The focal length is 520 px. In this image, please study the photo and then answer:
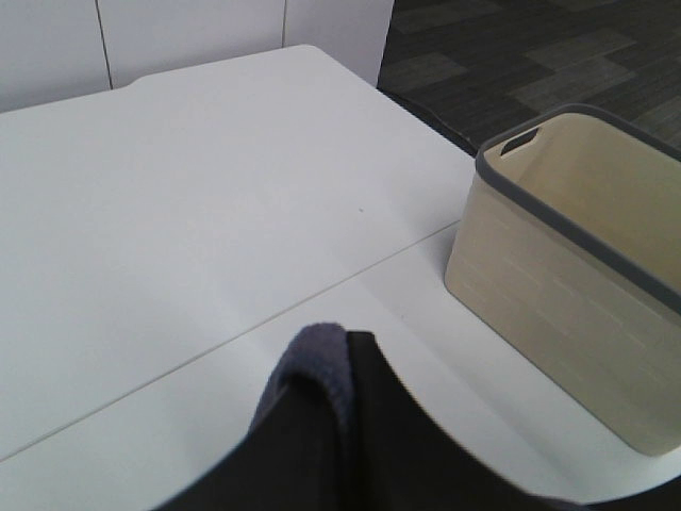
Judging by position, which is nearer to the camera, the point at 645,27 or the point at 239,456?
the point at 239,456

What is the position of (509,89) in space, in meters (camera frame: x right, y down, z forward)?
(0.865, -0.721, 2.675)

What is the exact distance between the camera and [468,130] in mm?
2350

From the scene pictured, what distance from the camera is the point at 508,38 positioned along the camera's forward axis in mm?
3134

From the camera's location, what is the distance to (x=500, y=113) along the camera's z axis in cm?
248.6

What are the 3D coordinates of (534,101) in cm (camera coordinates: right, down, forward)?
(97.0, -64.6, 261.3)

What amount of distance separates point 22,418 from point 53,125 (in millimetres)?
517

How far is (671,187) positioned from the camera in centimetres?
65.0

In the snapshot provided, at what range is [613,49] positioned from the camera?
319.3 cm

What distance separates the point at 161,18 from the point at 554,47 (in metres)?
2.764

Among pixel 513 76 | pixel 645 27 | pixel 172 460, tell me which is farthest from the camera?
pixel 645 27

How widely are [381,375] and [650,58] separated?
12.256 feet

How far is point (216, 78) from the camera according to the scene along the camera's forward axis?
103.0 cm

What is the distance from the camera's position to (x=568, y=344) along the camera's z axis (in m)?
0.576

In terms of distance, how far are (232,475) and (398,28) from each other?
3.253m

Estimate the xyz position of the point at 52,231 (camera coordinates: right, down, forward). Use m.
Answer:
(-0.374, -0.001, 0.693)

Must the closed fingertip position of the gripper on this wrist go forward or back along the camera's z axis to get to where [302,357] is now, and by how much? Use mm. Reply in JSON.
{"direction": "back", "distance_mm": 19}

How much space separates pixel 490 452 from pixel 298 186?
46.1cm

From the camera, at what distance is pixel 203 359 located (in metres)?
0.585

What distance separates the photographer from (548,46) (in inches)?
123.00

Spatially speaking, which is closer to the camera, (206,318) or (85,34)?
(206,318)

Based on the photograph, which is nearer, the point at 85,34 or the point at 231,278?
the point at 231,278

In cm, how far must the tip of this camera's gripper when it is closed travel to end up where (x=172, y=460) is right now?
45.4

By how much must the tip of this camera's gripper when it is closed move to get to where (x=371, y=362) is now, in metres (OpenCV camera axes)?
(0.006, -0.007, -0.020)

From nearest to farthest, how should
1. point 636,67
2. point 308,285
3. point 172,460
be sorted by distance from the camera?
point 172,460
point 308,285
point 636,67

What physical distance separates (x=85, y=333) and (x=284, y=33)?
2.785 ft

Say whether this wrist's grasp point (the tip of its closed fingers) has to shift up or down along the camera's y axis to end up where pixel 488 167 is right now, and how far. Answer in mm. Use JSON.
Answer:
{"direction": "up", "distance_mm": 100}
